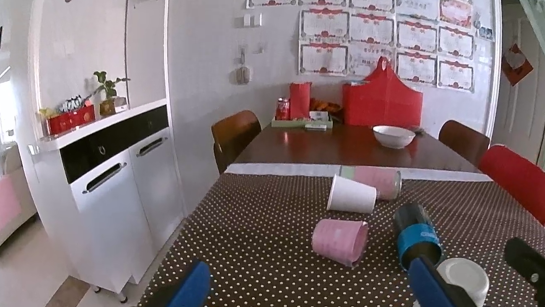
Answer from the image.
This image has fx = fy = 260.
1. Which vertical line of a 3x3 composition grid lies farther from the red box at column 384, row 101: right or left?
A. right
B. left
B
2. Would panning the wrist camera slightly left bring the red box at column 384, row 101 nearer the image centre?
A. no
B. yes
A
